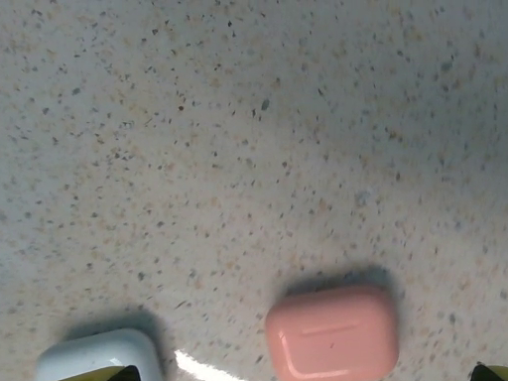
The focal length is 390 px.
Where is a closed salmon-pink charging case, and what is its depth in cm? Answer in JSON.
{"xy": [331, 336], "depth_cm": 17.2}
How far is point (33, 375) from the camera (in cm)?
20.6
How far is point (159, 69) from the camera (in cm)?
18.7
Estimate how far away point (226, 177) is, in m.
0.189
